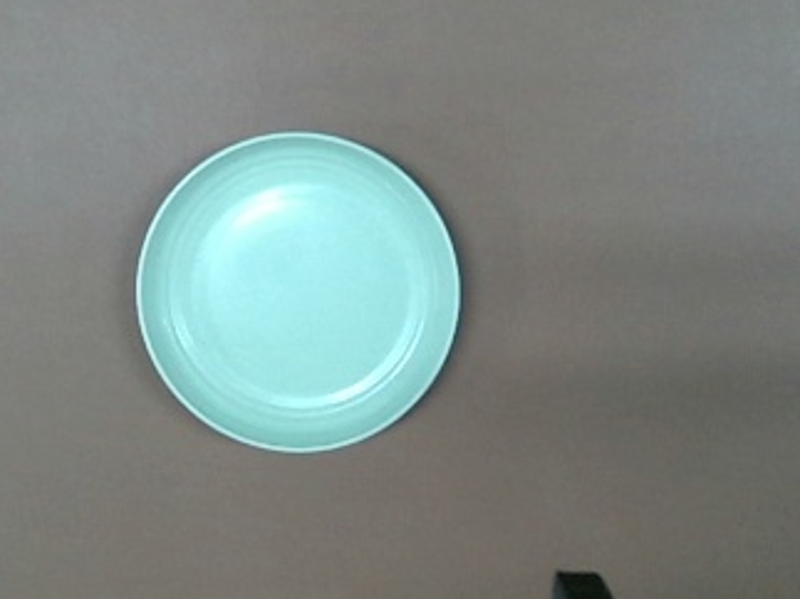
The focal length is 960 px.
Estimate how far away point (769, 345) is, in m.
0.61
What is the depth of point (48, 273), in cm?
62.4
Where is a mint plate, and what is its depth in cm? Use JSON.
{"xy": [300, 293], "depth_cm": 61.5}
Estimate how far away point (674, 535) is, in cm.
62.9
